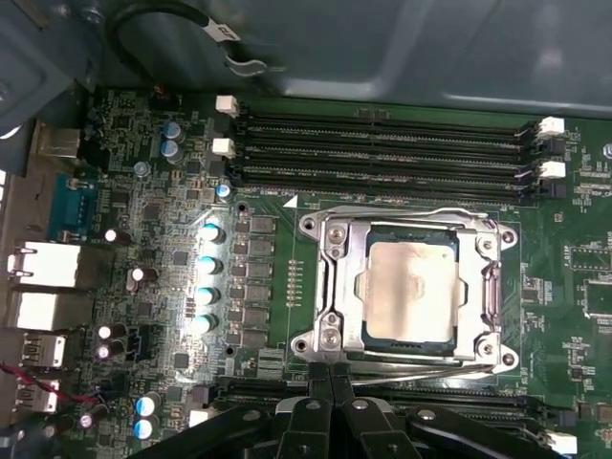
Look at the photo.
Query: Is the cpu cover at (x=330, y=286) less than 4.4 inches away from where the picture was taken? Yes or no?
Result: No
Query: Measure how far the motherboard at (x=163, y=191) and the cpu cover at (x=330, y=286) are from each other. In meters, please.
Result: About 0.091 meters, straight-line.
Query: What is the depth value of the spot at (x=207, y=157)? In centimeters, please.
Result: The depth is 18.2 centimeters.
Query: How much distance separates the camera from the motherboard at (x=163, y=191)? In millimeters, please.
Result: Around 181 millimeters.
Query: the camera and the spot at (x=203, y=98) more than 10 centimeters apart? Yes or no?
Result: Yes
